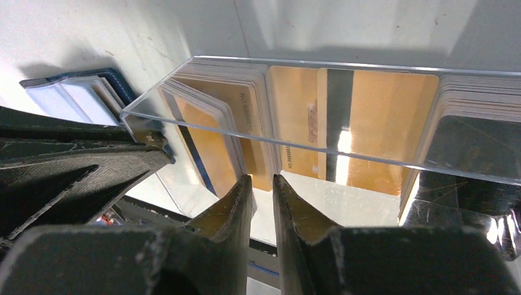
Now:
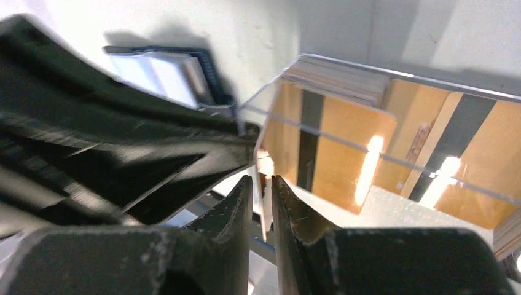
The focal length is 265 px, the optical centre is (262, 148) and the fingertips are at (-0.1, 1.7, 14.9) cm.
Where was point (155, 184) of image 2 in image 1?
[46, 202]
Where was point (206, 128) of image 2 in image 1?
[91, 140]
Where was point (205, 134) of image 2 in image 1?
[90, 146]
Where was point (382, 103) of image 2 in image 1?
[266, 91]
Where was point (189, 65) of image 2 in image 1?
[99, 86]
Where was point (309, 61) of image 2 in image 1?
[197, 62]
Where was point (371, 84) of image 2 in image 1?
[248, 73]
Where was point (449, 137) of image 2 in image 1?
[333, 113]
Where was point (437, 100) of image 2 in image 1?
[311, 79]
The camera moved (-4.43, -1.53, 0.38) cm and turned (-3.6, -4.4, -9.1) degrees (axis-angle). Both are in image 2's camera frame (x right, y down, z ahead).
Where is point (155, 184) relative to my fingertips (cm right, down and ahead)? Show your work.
Match in image 1: (46, 202)
Lens distortion: small
Without the rotation = (46, 202) rotated by (3.6, 4.4, 9.1) degrees = (75, 151)
Disparity in x = 75 - 155 = -80 px
Pixels from centre = 75 - 262 = -187 px
Depth = (focal length * move right - pixels from centre * move ahead) / disparity = (265 * (-4.43) - (-187) * 0.38) / (-80) = (-1173.95 - (-71.06)) / (-80) = -1102.89 / (-80) = 13.8 cm
Right of the camera = (x - centre x) * depth / focal length = (155 - 262) * 13.8 / 265 = -5.6 cm
Down from the camera = (y - centre y) * depth / focal length = (184 - 148) * 13.8 / 265 = 1.9 cm
From the fingertips = (right, down, depth) - fingertips = (-5.6, 1.9, 13.8) - (-0.1, 1.7, 14.9) = (-5.5, 0.2, -1.1) cm
Between the fingers? no
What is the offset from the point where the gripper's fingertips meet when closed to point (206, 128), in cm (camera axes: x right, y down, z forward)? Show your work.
Match in image 1: (91, 140)
Lens distortion: small
Without the rotation = (91, 140) rotated by (3.6, 4.4, 9.1) degrees = (122, 100)
Disparity in x = 122 - 206 = -84 px
Pixels from centre = 122 - 262 = -140 px
Depth = (focal length * move right - pixels from centre * move ahead) / disparity = (265 * (-4.43) - (-140) * 0.38) / (-84) = (-1173.95 - (-53.2)) / (-84) = -1120.75 / (-84) = 13.3 cm
Right of the camera = (x - centre x) * depth / focal length = (206 - 262) * 13.3 / 265 = -2.8 cm
Down from the camera = (y - centre y) * depth / focal length = (128 - 148) * 13.3 / 265 = -1.0 cm
From the fingertips = (right, down, depth) - fingertips = (-2.8, -1.0, 13.3) - (-0.1, 1.7, 14.9) = (-2.7, -2.7, -1.6) cm
Between the fingers? no
